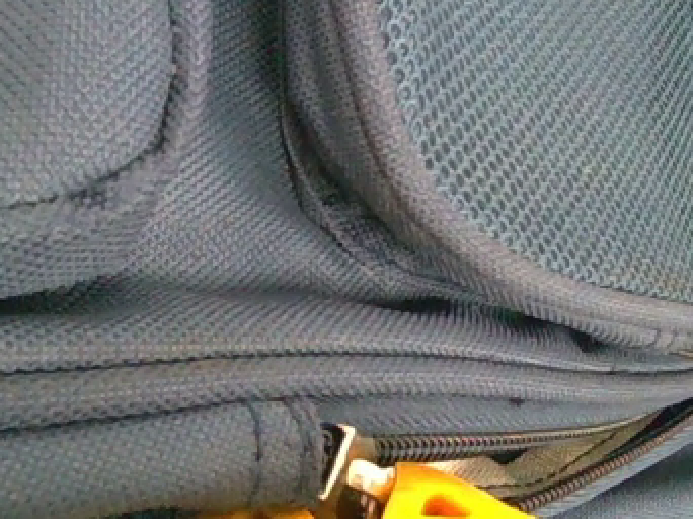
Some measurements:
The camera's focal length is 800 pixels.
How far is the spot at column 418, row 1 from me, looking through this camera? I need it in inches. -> About 3.5 inches.
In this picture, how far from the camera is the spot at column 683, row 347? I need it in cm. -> Depth: 11.7 centimeters.
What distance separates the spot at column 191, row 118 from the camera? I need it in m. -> It's 0.080 meters away.
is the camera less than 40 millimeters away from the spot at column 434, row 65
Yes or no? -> No.
